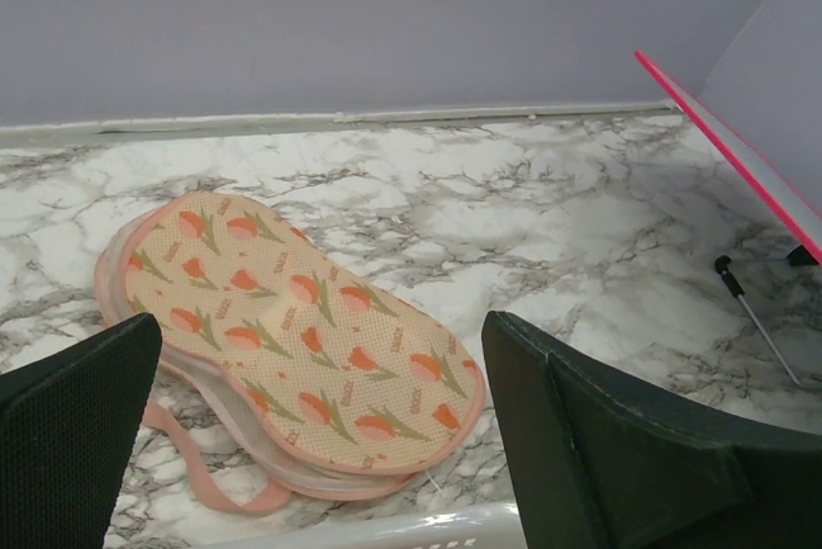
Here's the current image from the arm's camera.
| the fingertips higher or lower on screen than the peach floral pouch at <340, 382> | higher |
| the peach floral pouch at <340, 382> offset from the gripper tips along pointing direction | 11.5 centimetres |
